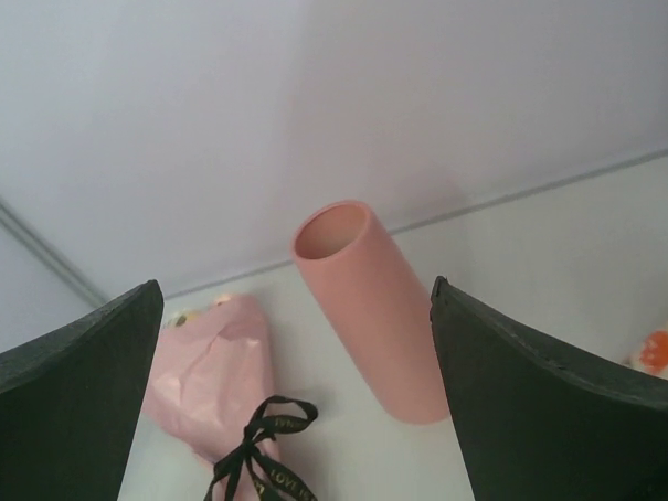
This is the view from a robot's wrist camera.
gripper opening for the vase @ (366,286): 10 centimetres
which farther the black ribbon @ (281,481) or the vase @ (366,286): The black ribbon
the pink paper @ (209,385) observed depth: 67 centimetres
